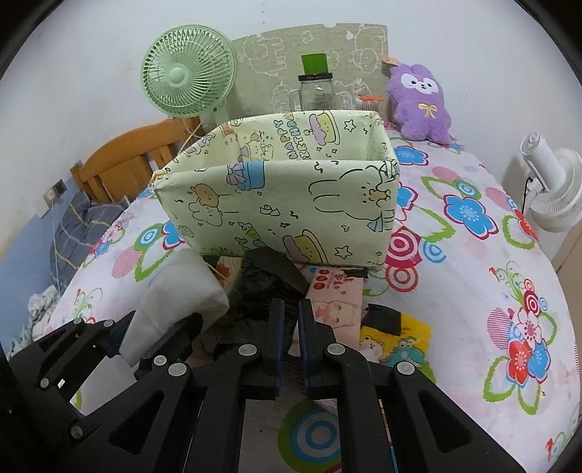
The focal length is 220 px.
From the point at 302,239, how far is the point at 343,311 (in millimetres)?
64

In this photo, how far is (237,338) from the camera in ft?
0.43

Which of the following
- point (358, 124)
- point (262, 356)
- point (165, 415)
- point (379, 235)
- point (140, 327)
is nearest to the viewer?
point (165, 415)

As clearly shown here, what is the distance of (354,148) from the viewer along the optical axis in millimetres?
237

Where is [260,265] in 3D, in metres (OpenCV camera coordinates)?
(-0.020, 0.011, 0.154)

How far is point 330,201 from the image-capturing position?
0.14 meters

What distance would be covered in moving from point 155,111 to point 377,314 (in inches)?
32.48

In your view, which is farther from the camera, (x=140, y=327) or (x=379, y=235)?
(x=379, y=235)

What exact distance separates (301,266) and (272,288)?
0.177 feet

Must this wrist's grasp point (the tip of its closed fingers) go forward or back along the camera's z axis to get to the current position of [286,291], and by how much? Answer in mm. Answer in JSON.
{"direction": "forward", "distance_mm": 20}

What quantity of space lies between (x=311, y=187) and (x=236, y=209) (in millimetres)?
62

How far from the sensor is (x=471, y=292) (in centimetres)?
14.3

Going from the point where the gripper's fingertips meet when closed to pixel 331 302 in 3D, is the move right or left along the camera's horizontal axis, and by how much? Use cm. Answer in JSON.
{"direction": "right", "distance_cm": 2.7}

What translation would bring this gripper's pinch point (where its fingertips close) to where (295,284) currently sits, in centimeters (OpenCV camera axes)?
(0.3, -1.2, 2.5)

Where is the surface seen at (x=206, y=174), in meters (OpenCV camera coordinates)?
(-0.058, -0.052, 0.143)

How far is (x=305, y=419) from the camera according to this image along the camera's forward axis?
0.11m

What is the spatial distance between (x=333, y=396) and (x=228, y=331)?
0.296ft

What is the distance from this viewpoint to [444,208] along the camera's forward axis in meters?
0.22

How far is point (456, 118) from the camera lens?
40.4 centimetres

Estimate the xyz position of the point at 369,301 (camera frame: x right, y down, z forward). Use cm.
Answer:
(6.1, 4.0, 16.2)

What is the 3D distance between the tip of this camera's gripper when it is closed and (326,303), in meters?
0.03

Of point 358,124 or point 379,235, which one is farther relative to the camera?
point 358,124

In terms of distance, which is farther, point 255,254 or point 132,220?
point 132,220

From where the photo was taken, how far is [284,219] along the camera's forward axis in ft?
0.53

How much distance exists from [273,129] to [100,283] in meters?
0.31

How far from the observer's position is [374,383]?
64mm

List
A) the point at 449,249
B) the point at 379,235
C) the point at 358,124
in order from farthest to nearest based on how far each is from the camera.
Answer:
1. the point at 358,124
2. the point at 449,249
3. the point at 379,235
